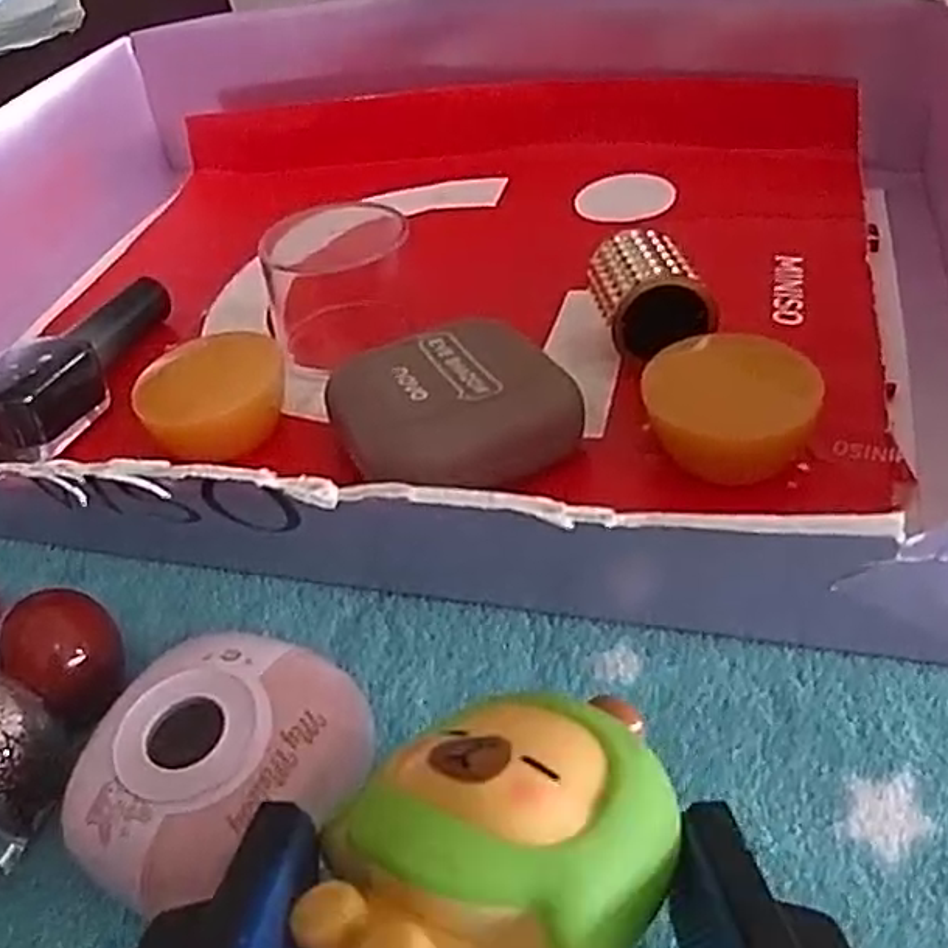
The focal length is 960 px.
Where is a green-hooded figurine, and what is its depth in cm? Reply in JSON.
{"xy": [499, 863], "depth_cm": 9.6}
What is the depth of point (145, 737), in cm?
13.9
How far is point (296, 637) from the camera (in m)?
0.180
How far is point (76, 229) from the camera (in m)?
0.324
